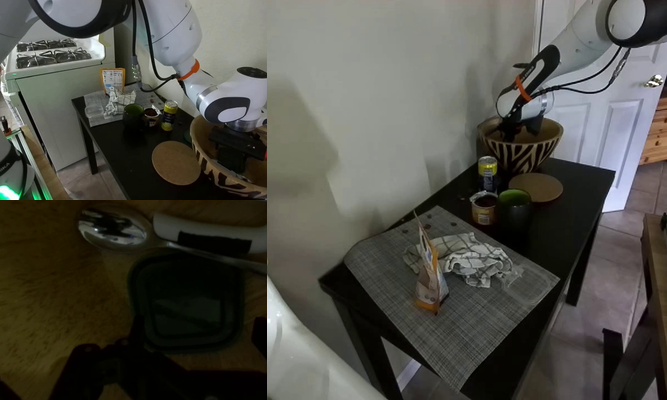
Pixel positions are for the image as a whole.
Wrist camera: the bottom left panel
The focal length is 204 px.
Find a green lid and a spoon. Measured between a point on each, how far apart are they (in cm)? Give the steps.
Green lid: at (185, 311), depth: about 17.2 cm
Spoon: at (202, 252), depth: about 14.9 cm
Gap across the image: about 4.5 cm
Depth gap = 17.2 - 14.9 = 2.3 cm
Total distance = sqrt(gap across the image^2 + depth gap^2) = sqrt(4.5^2 + 2.3^2) = 5.1 cm
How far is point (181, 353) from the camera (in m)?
0.183
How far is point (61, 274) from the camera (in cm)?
15.0
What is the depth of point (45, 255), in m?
0.138
